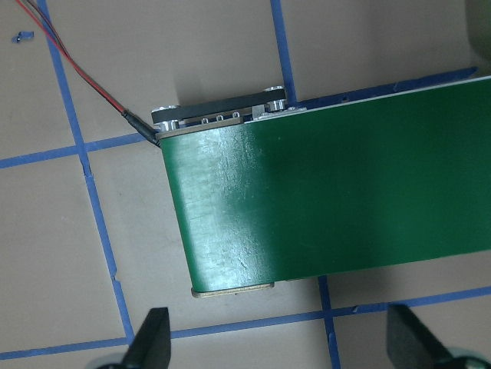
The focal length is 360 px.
**Compute the x-y correction (gripper frame, no approach) needed to point the gripper at the black connector at (135,122).
(A) left 13.5 centimetres; up 9.9 centimetres
(B) right 13.5 centimetres; down 9.9 centimetres
(C) right 13.5 centimetres; up 9.9 centimetres
(D) left 13.5 centimetres; down 9.9 centimetres**
A

**Determine if the end effector, advanced 10 centimetres along its pointing direction, would still be short of the black connector at (135,122).
(A) Yes
(B) No**
A

